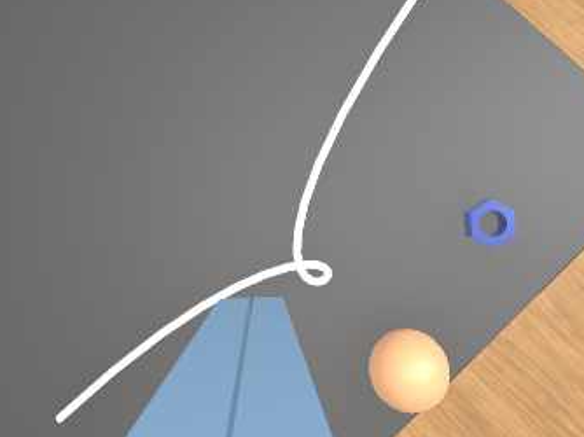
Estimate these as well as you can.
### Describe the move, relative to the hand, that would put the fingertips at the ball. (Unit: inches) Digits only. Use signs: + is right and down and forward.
3.5, 5.7, 6.1

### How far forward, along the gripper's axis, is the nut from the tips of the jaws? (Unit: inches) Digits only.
9.0

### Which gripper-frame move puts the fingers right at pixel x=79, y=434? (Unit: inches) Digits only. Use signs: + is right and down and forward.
-6.5, 9.5, 7.7

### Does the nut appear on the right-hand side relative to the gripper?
Yes.

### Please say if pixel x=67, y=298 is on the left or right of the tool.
left

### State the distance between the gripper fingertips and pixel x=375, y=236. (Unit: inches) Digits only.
10.4

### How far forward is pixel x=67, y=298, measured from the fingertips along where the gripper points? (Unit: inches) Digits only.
9.3

